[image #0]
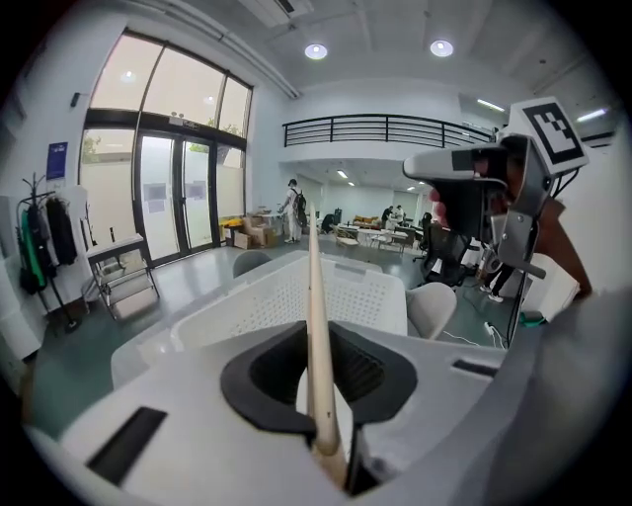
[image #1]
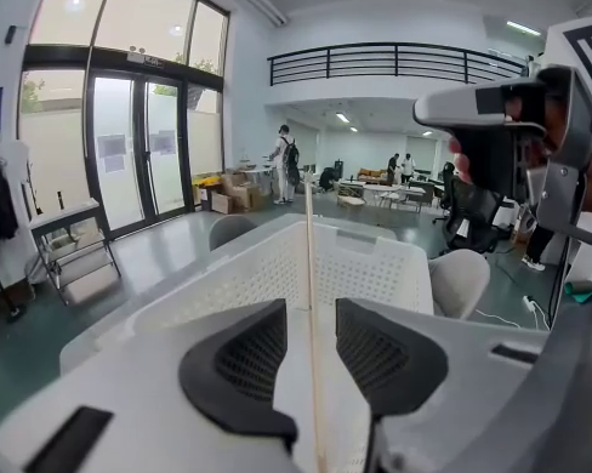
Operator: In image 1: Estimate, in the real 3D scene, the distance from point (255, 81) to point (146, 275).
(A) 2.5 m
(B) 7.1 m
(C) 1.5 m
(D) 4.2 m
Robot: (D)
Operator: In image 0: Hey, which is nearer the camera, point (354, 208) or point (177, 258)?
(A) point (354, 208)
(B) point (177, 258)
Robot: (B)
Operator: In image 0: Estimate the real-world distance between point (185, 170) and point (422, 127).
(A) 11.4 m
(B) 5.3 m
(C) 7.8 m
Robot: (B)
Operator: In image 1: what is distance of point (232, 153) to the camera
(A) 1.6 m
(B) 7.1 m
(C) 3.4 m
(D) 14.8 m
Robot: (C)
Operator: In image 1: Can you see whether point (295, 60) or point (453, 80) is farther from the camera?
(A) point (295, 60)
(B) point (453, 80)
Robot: (A)
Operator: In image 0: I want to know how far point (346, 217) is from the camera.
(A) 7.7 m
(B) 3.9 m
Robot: (A)
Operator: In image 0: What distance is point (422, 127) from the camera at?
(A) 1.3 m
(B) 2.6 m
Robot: (B)
